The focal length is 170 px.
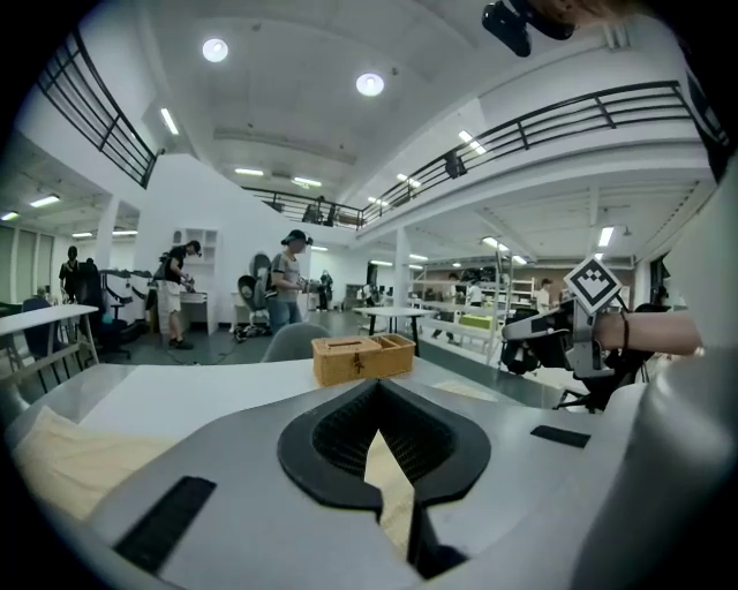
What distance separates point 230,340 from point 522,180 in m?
4.862

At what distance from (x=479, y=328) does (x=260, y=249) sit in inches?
179.54

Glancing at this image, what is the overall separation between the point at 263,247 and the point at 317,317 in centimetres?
245.2

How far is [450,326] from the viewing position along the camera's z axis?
3127mm

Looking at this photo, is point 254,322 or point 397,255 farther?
point 397,255

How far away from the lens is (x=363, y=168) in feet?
18.867

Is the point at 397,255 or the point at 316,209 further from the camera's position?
the point at 316,209

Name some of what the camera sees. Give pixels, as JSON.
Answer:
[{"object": "pants", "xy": [62, 460]}]

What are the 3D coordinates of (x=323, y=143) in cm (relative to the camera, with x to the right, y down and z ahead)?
(-181.8, -530.6, 489.4)

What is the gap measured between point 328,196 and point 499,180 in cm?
829.5

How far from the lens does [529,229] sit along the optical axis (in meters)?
3.250

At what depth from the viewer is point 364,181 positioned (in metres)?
5.896

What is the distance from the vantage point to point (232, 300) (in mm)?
2656

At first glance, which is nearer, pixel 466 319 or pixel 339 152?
pixel 466 319

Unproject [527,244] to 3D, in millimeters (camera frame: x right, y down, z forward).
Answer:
(4609, -1488, 4203)

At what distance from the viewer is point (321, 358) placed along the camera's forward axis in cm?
41.0

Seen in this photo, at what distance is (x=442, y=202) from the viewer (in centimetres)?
278.4

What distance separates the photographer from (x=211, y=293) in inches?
97.24
